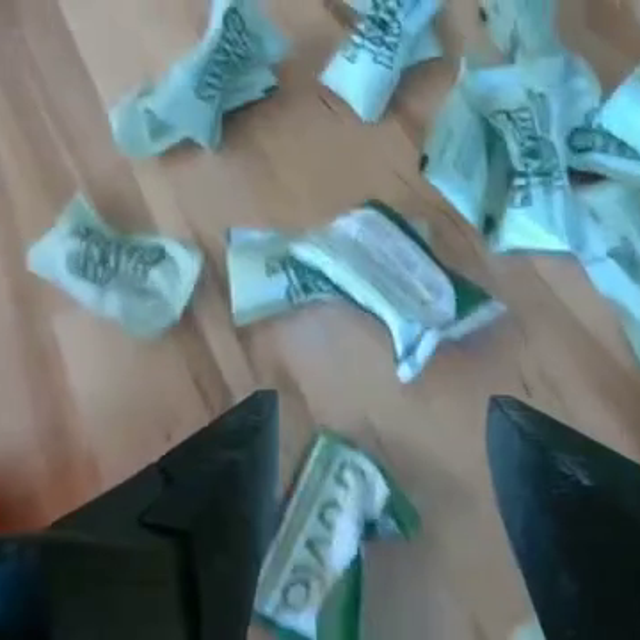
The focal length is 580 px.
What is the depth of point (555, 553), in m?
0.084
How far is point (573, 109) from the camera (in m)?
0.170
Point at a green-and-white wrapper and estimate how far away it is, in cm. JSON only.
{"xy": [368, 251], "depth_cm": 16.3}
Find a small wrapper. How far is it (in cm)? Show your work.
Position in the image: (128, 274)
Opposite edges: (91, 309), (129, 235)
Size in the image = √((129 - 91)² + (309 - 235)²) = 83 px
Physical size ≈ 2.7 cm
Depth = focal length · physical size / size in the image = 580 · 2.7 / 83 = 18.9 cm
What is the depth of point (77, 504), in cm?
16.5
